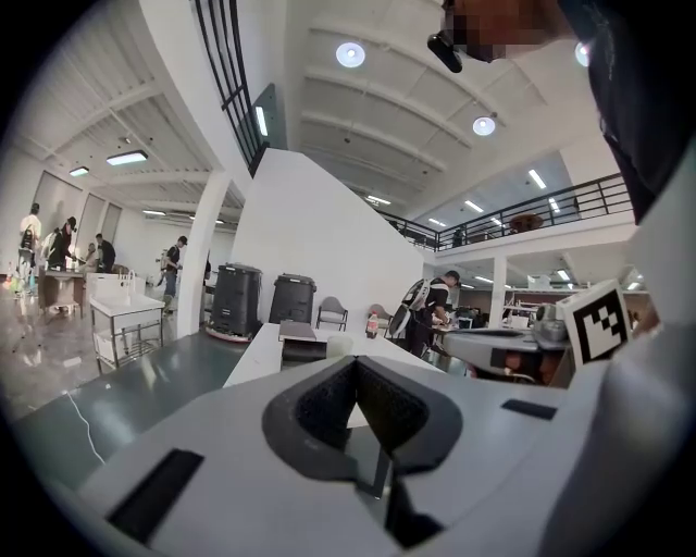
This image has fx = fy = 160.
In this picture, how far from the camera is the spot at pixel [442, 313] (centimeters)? 217.6 centimeters
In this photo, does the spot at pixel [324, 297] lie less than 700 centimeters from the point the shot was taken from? yes
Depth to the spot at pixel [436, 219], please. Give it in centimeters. 748.6 centimeters
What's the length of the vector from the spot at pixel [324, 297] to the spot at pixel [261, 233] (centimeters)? 162.3 centimeters
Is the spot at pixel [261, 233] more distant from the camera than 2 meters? yes
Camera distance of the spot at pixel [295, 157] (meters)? 2.848 meters
